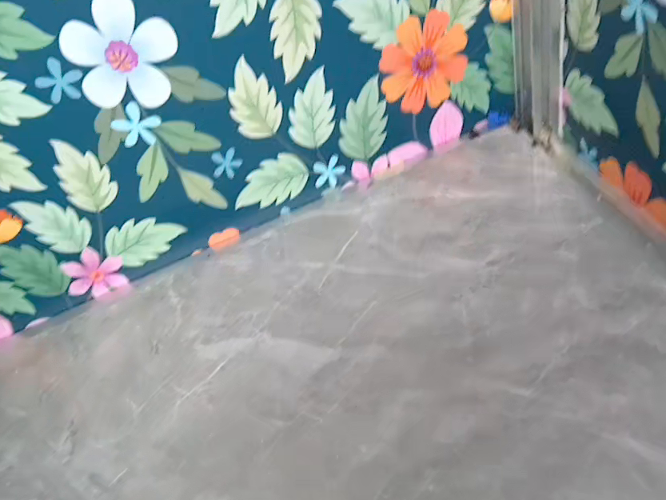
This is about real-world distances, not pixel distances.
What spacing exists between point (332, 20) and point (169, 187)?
0.679 feet

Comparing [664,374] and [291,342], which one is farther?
[291,342]

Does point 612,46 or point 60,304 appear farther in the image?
point 60,304

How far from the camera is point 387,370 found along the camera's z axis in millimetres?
377

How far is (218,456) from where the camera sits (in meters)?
0.369

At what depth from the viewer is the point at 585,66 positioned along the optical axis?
0.483 m

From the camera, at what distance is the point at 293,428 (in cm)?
36.8

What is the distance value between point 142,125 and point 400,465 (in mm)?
341

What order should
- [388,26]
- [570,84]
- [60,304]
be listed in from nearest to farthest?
[388,26], [570,84], [60,304]

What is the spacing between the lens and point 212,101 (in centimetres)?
47.9

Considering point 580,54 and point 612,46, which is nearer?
point 612,46

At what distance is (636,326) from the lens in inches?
13.68

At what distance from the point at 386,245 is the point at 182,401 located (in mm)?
204

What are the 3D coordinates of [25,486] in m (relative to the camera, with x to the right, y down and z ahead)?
(-0.229, 0.167, 0.398)

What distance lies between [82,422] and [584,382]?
1.216 feet

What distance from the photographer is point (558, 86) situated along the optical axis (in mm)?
521

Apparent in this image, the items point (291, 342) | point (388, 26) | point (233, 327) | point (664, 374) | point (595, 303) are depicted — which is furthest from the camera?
point (388, 26)

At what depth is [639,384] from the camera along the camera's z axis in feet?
1.059

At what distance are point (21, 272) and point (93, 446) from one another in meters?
0.207

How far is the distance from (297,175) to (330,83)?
0.091 metres

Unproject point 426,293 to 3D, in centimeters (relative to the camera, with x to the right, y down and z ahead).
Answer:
(7.3, 3.2, 41.5)

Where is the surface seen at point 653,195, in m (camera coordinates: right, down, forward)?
(0.269, -0.042, 0.453)

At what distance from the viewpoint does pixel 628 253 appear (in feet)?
1.268
